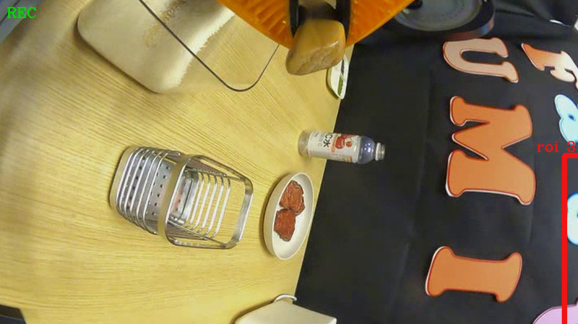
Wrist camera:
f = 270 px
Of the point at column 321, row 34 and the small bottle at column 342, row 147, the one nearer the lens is the point at column 321, row 34.
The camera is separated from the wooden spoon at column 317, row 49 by 4.2 inches.
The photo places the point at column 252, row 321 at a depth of 14.6 inches.
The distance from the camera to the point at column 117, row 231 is 8.1 inches.
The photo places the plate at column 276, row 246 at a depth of 19.7 inches.
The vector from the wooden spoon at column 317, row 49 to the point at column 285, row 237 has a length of 19.5 inches.
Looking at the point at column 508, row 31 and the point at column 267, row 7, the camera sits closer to the point at column 267, row 7.
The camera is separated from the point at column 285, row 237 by 21.2 inches.
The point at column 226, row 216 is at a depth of 14.7 inches.
